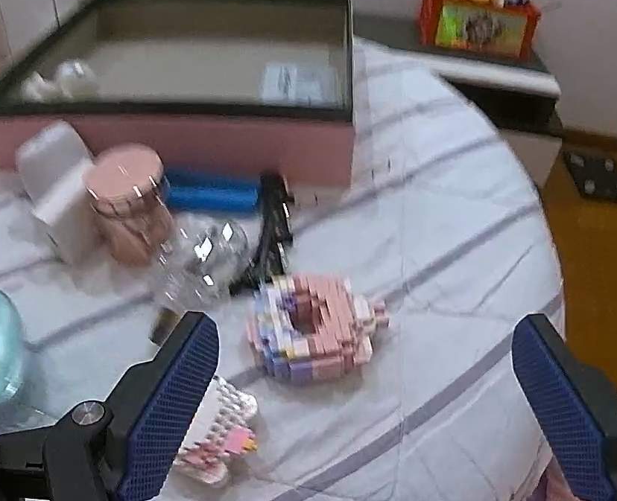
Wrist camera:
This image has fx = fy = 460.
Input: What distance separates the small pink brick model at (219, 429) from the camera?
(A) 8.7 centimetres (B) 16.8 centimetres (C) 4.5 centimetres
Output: B
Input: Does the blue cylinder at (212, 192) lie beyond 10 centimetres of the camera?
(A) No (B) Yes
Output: B
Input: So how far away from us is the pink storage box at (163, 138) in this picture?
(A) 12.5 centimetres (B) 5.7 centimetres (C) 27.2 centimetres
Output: C
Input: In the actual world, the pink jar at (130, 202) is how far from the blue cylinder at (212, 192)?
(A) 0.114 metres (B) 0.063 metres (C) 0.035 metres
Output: B
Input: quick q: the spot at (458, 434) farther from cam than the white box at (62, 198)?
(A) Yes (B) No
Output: B
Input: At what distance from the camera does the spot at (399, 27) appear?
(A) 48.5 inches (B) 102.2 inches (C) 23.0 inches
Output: A
